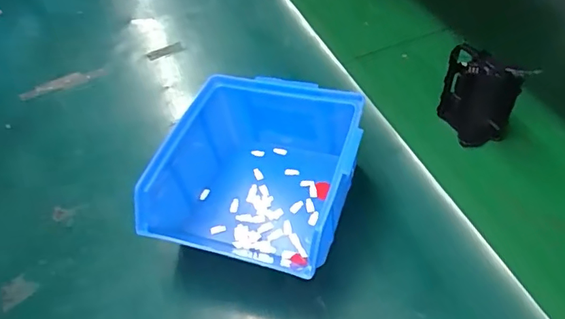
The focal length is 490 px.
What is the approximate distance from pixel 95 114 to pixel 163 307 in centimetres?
23.0

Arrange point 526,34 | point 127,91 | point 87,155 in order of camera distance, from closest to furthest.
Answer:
point 87,155
point 127,91
point 526,34

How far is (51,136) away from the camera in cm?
45.7

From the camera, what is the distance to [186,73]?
493mm

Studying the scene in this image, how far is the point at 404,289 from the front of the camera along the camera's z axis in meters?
0.305

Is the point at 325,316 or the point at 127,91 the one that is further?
the point at 127,91

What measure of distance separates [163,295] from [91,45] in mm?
342

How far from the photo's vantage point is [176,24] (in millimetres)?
555

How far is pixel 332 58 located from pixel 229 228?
211mm

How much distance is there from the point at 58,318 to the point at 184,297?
85 mm

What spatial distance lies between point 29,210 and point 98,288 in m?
0.115

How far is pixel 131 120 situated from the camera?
454mm

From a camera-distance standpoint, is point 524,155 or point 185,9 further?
point 185,9

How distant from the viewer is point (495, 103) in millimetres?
398

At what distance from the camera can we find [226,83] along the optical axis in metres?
0.366

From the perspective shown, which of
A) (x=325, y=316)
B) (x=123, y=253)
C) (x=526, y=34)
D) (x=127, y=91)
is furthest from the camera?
(x=526, y=34)

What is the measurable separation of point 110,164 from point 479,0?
0.561 metres

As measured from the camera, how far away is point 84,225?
37.6cm

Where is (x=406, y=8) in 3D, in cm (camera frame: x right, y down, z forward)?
(13.5, -16.4, 52.7)

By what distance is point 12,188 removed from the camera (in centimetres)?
41.6

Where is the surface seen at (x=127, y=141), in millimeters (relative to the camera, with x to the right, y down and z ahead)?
(-138, -16, 433)

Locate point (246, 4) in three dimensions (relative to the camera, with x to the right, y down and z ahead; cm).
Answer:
(-4.2, -18.0, 56.7)
